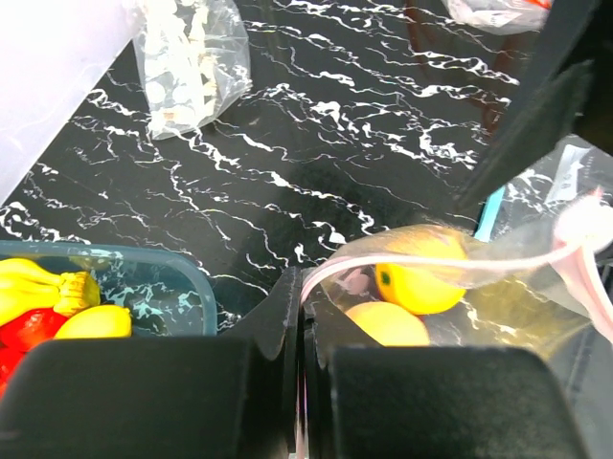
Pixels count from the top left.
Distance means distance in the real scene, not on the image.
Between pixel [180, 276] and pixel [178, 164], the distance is 16 centimeters.
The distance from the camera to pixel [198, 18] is 55 centimeters.
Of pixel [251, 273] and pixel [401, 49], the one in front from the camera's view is pixel [251, 273].
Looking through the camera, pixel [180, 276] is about 46 centimeters away.
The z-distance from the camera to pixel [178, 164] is 51 centimeters.
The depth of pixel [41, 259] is 42 centimeters.
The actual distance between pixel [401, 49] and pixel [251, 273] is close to 38 centimeters.
